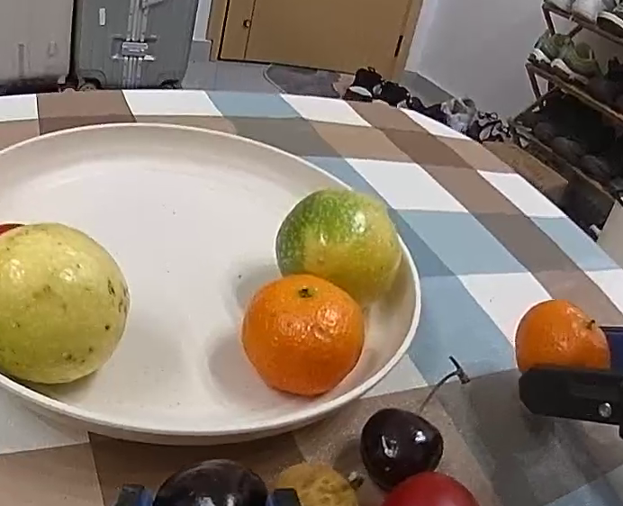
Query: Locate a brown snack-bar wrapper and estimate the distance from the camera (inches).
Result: I don't see the brown snack-bar wrapper anywhere in the frame.
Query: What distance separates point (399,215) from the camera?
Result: Looks like 15.8 inches.
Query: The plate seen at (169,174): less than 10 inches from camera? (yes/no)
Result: No
